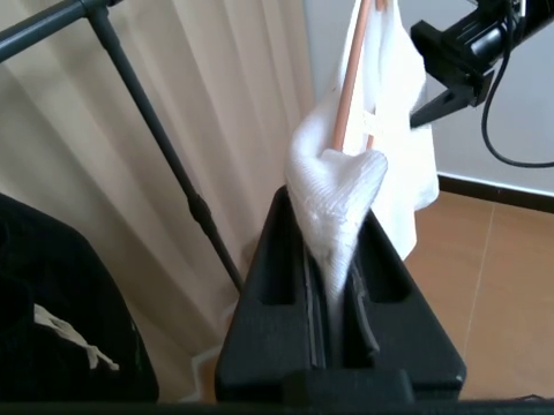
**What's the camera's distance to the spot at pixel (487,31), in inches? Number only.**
14.6

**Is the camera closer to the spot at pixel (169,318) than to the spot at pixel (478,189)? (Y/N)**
Y

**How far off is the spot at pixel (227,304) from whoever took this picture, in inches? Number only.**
50.1

